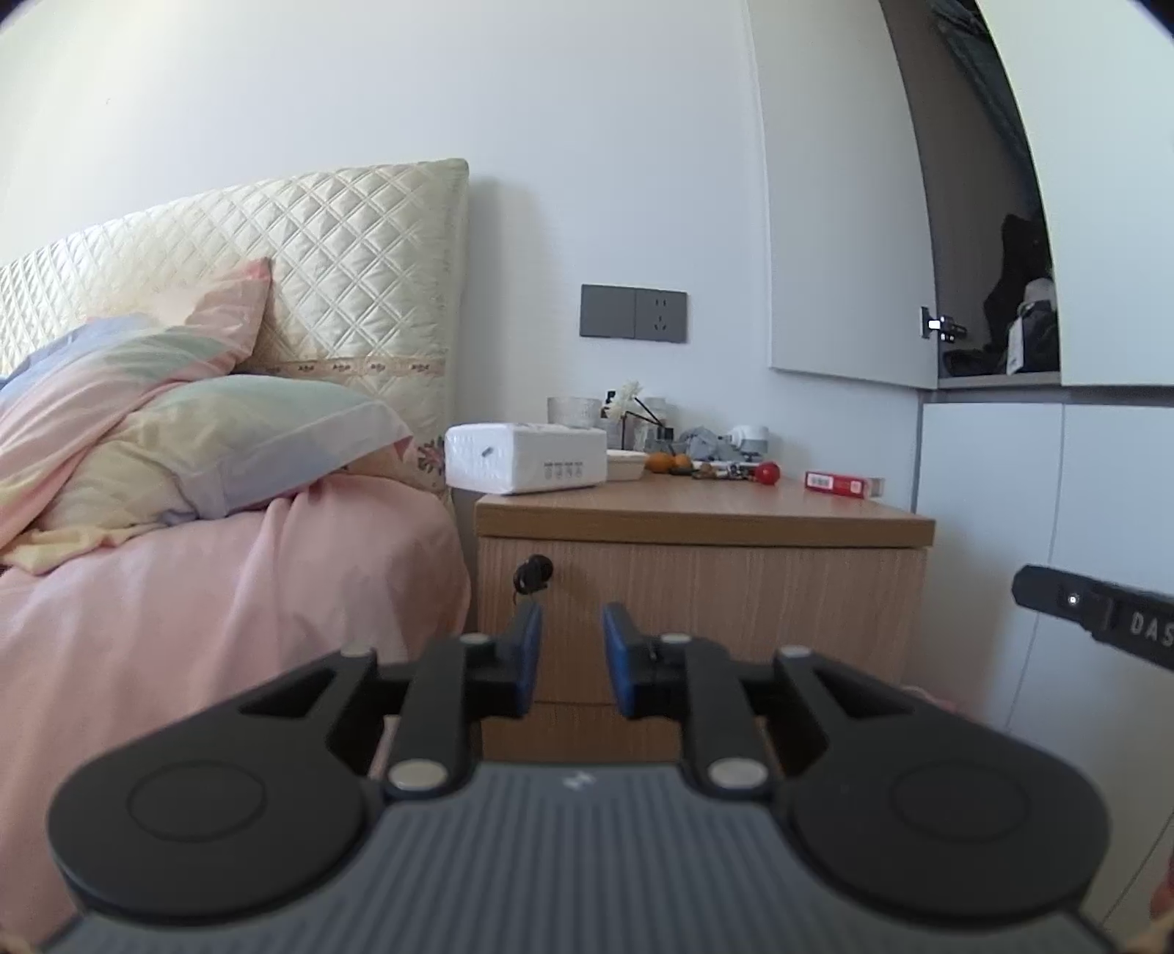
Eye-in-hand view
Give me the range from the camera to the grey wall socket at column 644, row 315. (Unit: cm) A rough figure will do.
I'd estimate 83 cm.
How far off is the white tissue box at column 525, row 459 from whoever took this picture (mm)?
Roughly 446 mm from the viewpoint.
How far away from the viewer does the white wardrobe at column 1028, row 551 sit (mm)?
The depth is 575 mm.
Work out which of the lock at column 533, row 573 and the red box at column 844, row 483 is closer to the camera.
The lock is nearer.
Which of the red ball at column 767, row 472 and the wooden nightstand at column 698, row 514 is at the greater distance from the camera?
Looks like the red ball.
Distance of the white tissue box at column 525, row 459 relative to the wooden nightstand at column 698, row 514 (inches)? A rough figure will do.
Close to 6 in.
